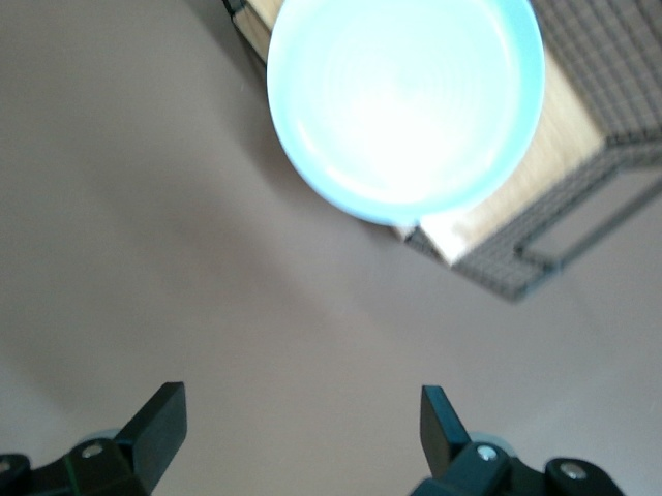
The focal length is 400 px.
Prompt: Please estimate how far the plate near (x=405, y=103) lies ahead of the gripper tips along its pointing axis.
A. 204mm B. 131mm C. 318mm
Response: B

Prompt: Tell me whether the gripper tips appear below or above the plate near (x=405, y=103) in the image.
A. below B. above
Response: A

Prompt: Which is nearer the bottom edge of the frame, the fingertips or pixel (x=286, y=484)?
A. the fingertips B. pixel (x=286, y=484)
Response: B

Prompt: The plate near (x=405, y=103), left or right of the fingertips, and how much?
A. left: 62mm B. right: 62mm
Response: B

